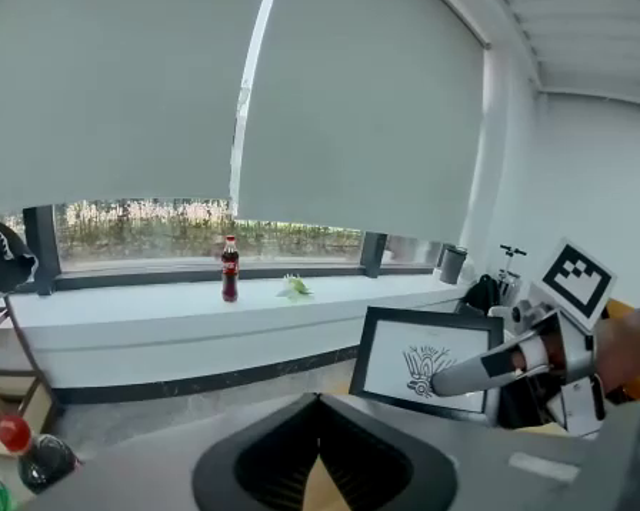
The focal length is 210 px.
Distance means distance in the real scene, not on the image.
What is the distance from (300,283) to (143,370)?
73.8 centimetres

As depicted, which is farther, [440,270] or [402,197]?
[440,270]

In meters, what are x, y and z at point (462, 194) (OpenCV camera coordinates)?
(1.087, -0.503, 1.498)

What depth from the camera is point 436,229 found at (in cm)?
144.4

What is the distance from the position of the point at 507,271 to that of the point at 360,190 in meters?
1.671

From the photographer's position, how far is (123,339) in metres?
0.537

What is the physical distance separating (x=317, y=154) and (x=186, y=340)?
909 millimetres

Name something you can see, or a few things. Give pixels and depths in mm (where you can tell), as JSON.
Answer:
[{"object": "long window ledge", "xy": [153, 309]}, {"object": "cola bottle", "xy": [229, 269], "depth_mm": 734}]

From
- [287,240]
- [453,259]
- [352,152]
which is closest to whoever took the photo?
[352,152]

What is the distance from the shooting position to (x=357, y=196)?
3.508 ft

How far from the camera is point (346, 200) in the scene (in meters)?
1.047

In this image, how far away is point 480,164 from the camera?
1.491 meters

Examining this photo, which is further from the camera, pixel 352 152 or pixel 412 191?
pixel 412 191

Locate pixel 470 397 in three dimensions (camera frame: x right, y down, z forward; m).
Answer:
(0.125, 0.111, 0.129)

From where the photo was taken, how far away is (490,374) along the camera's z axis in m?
0.120

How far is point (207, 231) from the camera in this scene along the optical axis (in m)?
0.941

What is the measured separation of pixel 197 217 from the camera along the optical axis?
90.5 centimetres

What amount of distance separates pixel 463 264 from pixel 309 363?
147.0 centimetres
